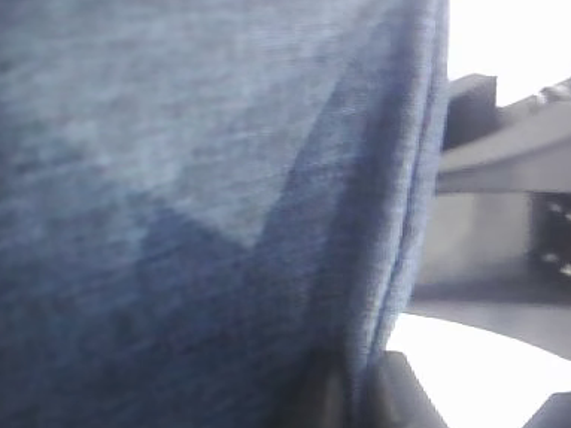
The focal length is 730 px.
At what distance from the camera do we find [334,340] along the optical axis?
0.394ft

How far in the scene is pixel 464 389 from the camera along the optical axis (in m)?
0.52

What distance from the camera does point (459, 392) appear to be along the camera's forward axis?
1.683 feet

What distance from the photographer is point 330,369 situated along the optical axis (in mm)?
108

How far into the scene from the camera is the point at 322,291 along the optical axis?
4.69 inches

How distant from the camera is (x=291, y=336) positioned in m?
0.12

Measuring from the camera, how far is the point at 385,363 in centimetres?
10.9
